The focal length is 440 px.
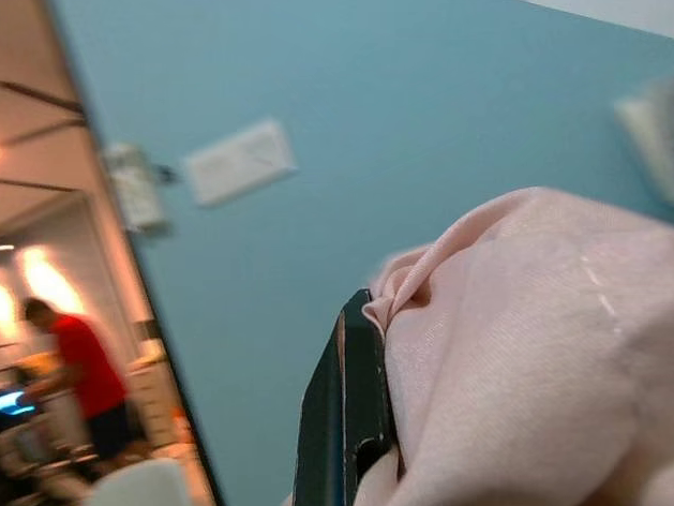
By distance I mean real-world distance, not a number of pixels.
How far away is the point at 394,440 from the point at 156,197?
70.1 cm

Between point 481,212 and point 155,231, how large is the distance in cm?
68.5

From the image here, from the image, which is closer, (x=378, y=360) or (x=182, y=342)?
(x=378, y=360)

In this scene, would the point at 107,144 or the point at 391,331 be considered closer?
the point at 391,331

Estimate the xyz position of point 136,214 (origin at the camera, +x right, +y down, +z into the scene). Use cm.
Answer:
(-32.3, -6.1, 70.2)

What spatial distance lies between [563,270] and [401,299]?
1.24 inches

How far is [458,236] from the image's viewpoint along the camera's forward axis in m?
0.087

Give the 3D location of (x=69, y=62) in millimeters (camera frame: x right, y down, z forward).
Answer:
(-462, -328, 746)

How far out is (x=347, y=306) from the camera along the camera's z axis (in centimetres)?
9.1

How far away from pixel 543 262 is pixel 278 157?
0.608m

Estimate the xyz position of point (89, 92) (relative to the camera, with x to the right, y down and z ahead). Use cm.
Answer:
(-42.4, -27.4, 74.1)

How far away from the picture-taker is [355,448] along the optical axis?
0.064 metres

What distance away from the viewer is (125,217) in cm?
70.7

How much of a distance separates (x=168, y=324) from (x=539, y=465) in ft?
2.320

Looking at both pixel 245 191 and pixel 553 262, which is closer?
pixel 553 262

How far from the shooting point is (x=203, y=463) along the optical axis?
27.13 inches

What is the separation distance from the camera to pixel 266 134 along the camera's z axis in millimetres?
647

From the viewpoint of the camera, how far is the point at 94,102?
735 mm

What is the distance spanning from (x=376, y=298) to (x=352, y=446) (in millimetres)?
36

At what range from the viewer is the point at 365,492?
0.061 m

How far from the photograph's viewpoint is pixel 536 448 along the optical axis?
0.057m
